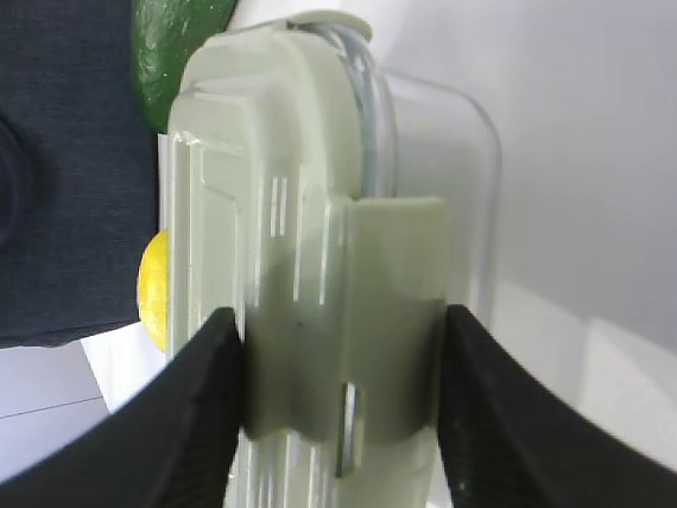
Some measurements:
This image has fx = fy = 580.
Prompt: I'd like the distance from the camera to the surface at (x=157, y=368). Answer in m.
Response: 0.431 meters, roughly.

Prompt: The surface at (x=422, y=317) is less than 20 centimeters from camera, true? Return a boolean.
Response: true

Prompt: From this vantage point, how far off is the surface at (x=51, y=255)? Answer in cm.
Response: Approximately 36.5 centimeters.

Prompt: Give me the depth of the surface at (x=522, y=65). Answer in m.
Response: It's about 0.127 meters away.

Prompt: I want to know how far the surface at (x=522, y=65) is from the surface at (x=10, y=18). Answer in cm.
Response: Around 33.8 centimeters.

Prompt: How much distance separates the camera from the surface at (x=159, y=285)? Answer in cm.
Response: Around 25.6 centimeters.

